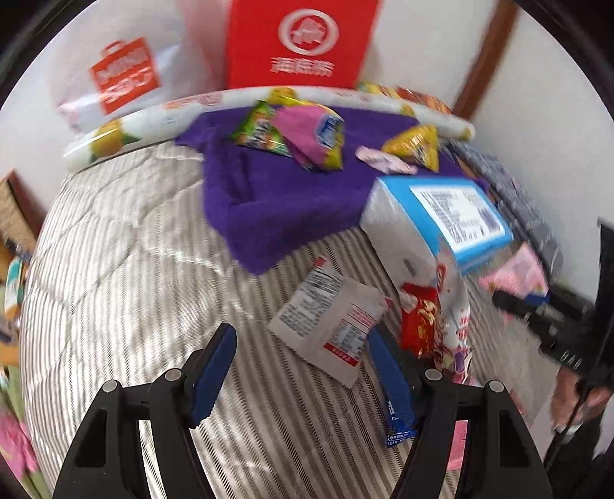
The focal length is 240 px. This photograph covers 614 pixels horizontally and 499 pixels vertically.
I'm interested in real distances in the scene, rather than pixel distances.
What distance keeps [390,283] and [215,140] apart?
21.1 cm

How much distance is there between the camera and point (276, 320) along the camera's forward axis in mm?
158

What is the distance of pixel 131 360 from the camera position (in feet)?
0.403

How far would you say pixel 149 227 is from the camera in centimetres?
18.3

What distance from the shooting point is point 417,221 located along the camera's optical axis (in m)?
0.150

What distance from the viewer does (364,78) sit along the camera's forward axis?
16.20 inches

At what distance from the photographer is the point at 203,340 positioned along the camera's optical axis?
14.3 cm

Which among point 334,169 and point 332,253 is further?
point 334,169

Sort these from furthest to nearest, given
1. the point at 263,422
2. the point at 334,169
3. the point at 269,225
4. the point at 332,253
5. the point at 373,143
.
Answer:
the point at 373,143 > the point at 334,169 > the point at 332,253 > the point at 269,225 > the point at 263,422

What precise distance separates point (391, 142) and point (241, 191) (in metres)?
0.236

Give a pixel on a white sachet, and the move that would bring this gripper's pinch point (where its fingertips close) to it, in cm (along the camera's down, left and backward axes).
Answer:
(329, 322), offset (0.5, -1.9, -3.2)

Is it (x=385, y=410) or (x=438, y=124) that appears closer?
(x=385, y=410)

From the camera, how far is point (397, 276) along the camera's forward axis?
0.180m

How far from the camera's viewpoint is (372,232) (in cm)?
19.9

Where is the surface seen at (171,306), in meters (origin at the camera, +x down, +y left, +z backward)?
(0.028, 0.096, -0.150)

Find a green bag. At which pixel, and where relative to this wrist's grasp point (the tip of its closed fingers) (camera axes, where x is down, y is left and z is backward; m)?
[261, 130], offset (-0.186, 0.046, -0.097)

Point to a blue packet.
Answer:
[397,418]

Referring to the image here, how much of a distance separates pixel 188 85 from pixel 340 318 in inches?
13.89

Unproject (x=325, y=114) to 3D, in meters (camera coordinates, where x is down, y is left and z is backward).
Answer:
(-0.138, -0.021, -0.181)

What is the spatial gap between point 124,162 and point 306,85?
11.99 inches
